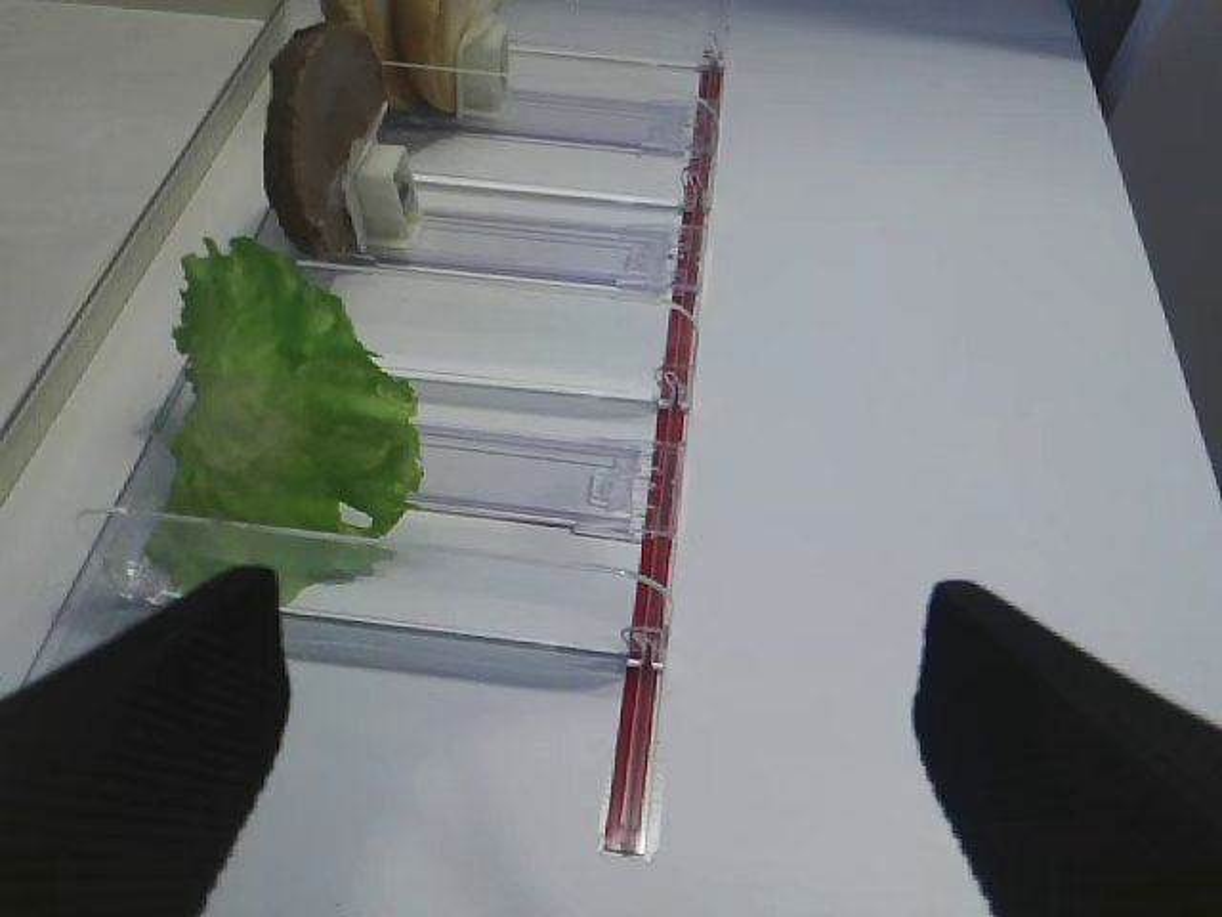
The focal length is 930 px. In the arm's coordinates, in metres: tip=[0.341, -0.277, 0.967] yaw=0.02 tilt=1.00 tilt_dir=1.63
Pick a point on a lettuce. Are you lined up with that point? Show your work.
Lettuce: at (298, 430)
Going straight down, the gripper lands at: (646, 875)
Offset right in the picture: about -0.101 m
Offset up in the picture: about 0.112 m
Picture right, in the arm's axes = (cos(yaw), sin(yaw)) = (cos(0.02), sin(0.02)) = (1.000, 0.020)
Picture up, in the arm's axes = (-sin(yaw), cos(yaw)) = (-0.020, 1.000)
Move = offset right * picture right + offset up * picture up = -0.101 * (1.000, 0.020) + 0.112 * (-0.020, 1.000) = (-0.103, 0.110) m
New position = tip + move = (0.341, -0.277) + (-0.103, 0.110) = (0.238, -0.167) m
Distance to move = sqrt((-0.103)^2 + 0.110^2) = 0.151 m
Lined up (within 0.02 m)? 0.151 >= 0.02, so no
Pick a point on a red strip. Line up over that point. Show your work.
Red strip: at (642, 682)
Going straight down, the gripper lands at: (646, 875)
Offset right in the picture: about 0.000 m
Offset up in the picture: about 0.055 m
Picture right, in the arm's axes = (cos(yaw), sin(yaw)) = (cos(0.02), sin(0.02)) = (1.000, 0.020)
Picture up, in the arm's axes = (-sin(yaw), cos(yaw)) = (-0.020, 1.000)
Move = offset right * picture right + offset up * picture up = 0.000 * (1.000, 0.020) + 0.055 * (-0.020, 1.000) = (-0.001, 0.055) m
New position = tip + move = (0.341, -0.277) + (-0.001, 0.055) = (0.340, -0.222) m
Distance to move = sqrt((-0.001)^2 + 0.055^2) = 0.055 m
Already lined up (within 0.02 m)? 0.055 >= 0.02, so no
